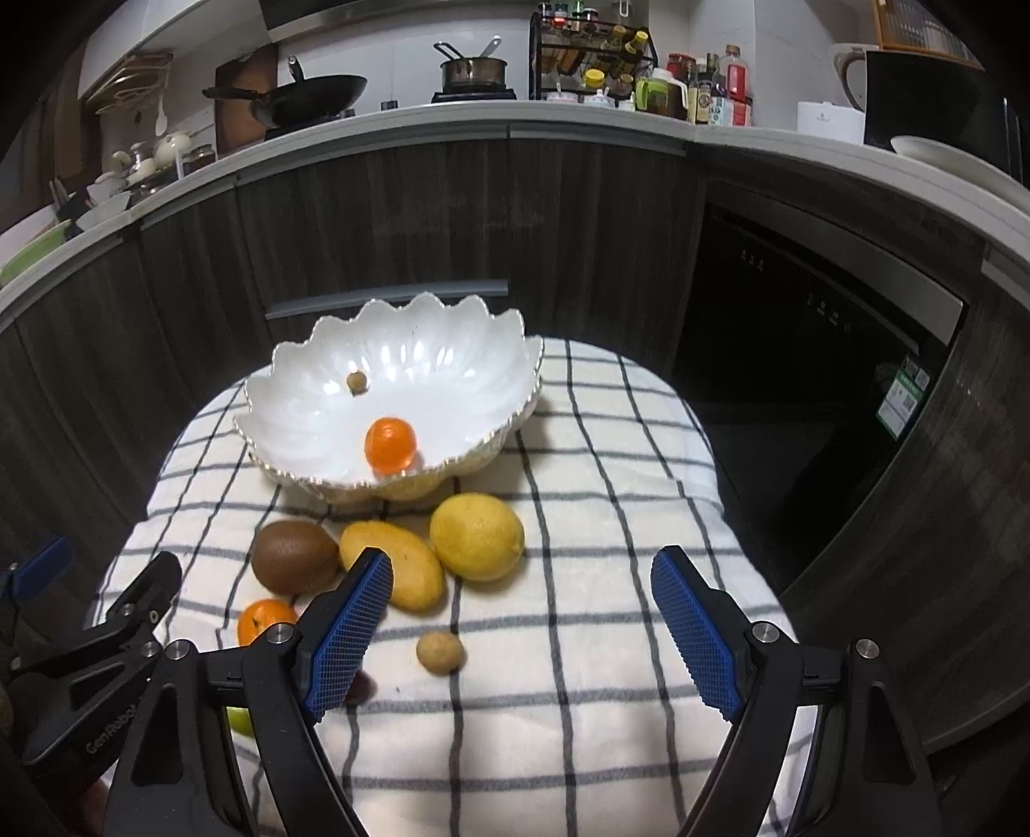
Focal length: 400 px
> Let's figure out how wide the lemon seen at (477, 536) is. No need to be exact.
6cm
